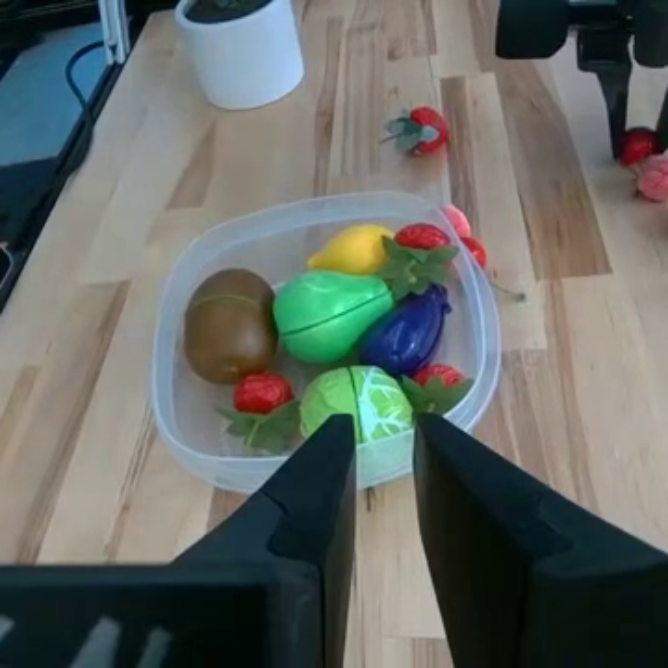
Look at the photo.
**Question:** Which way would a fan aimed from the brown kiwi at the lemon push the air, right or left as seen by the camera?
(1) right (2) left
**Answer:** (1) right

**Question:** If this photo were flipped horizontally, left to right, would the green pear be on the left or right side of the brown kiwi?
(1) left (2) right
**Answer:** (1) left

